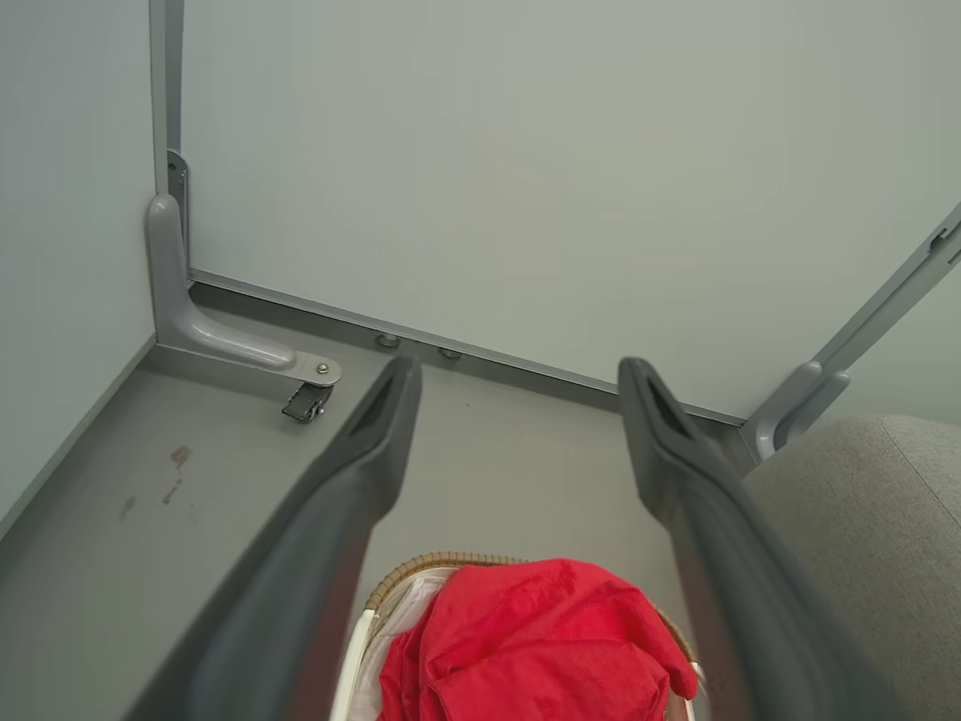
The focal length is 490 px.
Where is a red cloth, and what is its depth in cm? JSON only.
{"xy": [538, 643], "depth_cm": 36.3}
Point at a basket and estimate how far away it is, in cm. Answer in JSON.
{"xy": [430, 568], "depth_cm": 40.3}
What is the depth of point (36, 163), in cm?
30.4
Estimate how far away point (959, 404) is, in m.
0.87
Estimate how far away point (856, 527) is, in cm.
46.7
